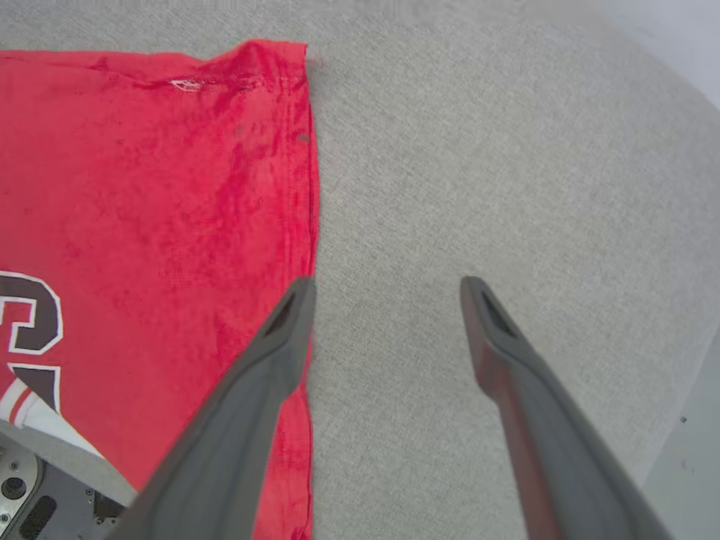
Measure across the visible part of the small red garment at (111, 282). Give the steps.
True size ~ 25.4 cm
Edge pixels: (111, 52), (111, 462)
Size in pixels = 462 - 52 = 410 px
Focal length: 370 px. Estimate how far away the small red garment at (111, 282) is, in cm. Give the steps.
Distance = focal length * true size / size in pixels = 370 * 25.4 / 410 = 22.9 cm
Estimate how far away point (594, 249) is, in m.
0.274
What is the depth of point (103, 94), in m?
0.220
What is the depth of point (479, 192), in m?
0.258
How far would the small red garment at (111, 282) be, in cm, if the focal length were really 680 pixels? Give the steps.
Distance = focal length * true size / size in pixels = 680 * 25.4 / 410 = 42.1 cm
